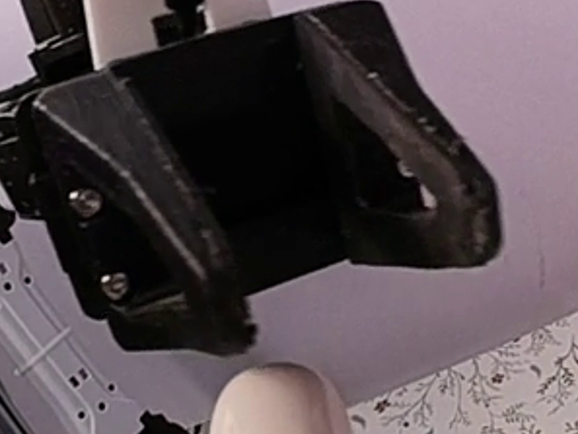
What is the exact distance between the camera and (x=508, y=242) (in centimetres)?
69.9

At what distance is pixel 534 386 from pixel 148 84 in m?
0.53

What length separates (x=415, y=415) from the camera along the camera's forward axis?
0.62m

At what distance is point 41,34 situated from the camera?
0.25 meters

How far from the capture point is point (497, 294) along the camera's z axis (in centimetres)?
71.8

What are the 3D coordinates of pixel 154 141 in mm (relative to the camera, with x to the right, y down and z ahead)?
(-24, -14, 118)

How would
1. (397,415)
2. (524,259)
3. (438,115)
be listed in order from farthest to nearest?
(524,259) > (397,415) > (438,115)

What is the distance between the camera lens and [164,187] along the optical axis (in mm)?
108

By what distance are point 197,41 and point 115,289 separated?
0.06 metres

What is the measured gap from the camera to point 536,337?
0.64 m

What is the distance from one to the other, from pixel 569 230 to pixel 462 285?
0.14 metres

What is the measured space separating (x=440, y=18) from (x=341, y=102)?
1.717ft

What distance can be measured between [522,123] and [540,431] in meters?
0.31

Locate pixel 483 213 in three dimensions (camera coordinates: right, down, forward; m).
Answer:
(0.032, -0.001, 0.105)

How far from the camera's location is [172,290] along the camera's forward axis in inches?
5.79

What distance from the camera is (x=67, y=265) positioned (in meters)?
0.17

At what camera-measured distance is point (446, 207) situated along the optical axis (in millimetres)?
112

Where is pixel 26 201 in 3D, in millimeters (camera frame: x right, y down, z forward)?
(-122, -8, 294)

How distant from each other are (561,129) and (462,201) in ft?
2.03

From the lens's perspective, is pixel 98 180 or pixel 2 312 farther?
pixel 2 312

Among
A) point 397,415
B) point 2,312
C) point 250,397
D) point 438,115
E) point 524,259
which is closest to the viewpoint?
point 250,397

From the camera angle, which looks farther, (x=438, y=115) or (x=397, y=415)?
(x=397, y=415)

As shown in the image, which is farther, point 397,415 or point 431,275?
point 431,275
